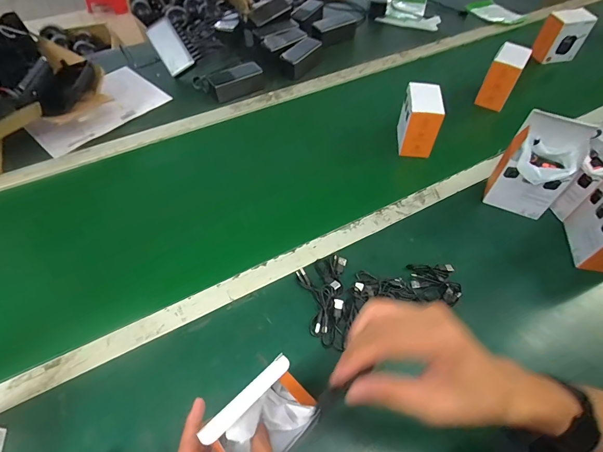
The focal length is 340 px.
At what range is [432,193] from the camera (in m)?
0.659

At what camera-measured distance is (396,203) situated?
647mm

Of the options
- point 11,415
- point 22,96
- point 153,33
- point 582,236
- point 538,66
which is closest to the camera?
point 11,415

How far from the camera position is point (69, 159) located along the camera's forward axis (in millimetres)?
719

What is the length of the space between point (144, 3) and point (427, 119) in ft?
5.626

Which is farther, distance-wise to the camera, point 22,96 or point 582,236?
point 22,96

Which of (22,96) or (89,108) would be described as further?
(89,108)

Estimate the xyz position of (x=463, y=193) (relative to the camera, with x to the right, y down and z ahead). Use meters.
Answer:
(0.302, -0.061, 0.637)

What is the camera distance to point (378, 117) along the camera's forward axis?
32.22 inches

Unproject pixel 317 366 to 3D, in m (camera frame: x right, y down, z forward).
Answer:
(0.022, 0.194, 0.474)

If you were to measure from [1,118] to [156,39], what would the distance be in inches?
15.68

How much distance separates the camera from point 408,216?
0.618m

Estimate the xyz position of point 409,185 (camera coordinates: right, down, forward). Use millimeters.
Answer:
(268, -101, 849)

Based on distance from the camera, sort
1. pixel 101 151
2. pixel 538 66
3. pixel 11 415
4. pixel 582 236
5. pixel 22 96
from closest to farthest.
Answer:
pixel 11 415 → pixel 582 236 → pixel 22 96 → pixel 101 151 → pixel 538 66

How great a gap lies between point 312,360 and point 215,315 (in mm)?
156

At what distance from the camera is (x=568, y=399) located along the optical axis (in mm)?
304

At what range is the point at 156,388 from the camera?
0.453m

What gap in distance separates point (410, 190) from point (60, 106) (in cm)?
78.5

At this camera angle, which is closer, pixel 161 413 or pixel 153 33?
pixel 161 413

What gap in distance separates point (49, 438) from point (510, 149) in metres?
0.777

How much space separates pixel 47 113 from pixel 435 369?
0.801 m

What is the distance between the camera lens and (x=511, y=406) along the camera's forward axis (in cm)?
26.9

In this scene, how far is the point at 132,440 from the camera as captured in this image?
0.420 metres
